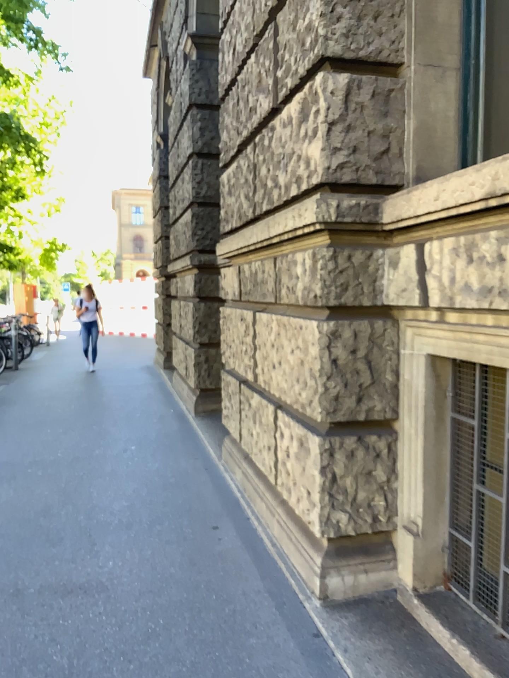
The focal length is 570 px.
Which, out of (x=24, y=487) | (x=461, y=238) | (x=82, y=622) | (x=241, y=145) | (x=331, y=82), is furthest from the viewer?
(x=24, y=487)

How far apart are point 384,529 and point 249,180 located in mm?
2111

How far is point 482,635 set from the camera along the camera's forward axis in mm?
2084

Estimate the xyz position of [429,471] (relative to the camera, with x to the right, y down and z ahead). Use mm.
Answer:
(715, 553, 2354)

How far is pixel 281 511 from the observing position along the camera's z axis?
3.08 meters

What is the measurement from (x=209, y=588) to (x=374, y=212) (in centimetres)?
189

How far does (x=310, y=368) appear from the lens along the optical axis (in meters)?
2.54

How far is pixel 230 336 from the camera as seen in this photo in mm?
4195

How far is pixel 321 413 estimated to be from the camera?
8.03ft

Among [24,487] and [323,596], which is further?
[24,487]

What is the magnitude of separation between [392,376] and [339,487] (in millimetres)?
540

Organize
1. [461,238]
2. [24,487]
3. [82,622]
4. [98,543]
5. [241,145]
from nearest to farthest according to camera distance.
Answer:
[461,238] → [82,622] → [98,543] → [241,145] → [24,487]

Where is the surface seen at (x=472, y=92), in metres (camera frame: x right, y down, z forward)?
(0.93, -1.05, 2.45)

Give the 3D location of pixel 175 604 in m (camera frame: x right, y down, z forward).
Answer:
(-0.37, 1.22, 2.60)

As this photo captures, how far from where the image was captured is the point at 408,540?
2.51 meters

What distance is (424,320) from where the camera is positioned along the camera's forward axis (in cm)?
226

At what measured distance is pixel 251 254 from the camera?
3451 millimetres

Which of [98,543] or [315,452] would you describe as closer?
[315,452]

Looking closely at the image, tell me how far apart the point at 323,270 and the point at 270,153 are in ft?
3.12

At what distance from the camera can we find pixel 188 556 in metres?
3.06

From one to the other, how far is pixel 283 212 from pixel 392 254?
2.08 feet

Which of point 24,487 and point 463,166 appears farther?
point 24,487

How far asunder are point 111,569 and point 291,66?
104 inches
